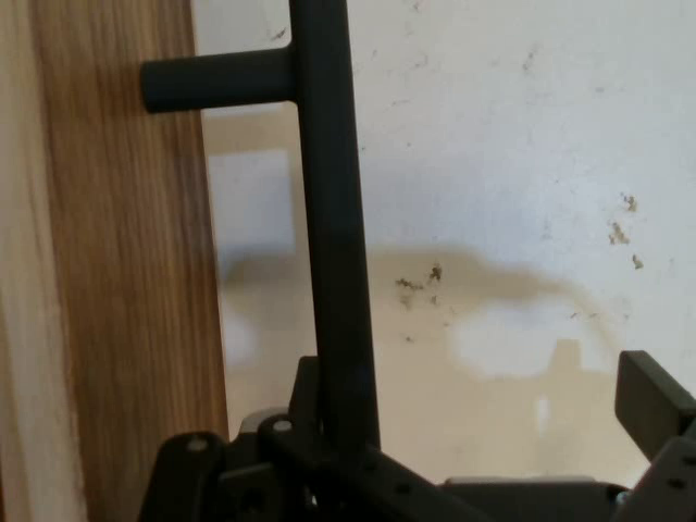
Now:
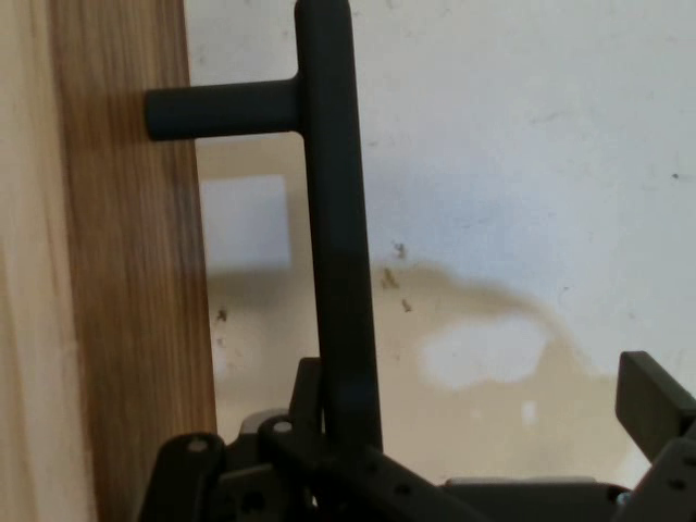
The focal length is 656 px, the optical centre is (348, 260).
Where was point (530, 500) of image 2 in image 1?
on the gripper
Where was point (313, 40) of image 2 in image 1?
moved
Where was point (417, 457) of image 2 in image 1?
hidden
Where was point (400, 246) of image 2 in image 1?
[630, 198]
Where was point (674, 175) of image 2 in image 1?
out of view
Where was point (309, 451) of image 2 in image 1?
on the gripper
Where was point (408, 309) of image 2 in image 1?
[637, 265]
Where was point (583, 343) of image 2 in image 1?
out of view
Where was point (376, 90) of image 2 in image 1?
[606, 32]
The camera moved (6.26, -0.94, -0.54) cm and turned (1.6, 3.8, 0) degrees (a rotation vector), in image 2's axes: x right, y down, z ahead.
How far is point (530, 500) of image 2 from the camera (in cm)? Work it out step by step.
In image 1: it moves with the camera, so can't triangulate
Estimated depth: about 10.8 cm
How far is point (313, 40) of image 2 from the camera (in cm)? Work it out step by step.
In image 1: it moved, so can't triangulate
Estimated depth: about 15.0 cm
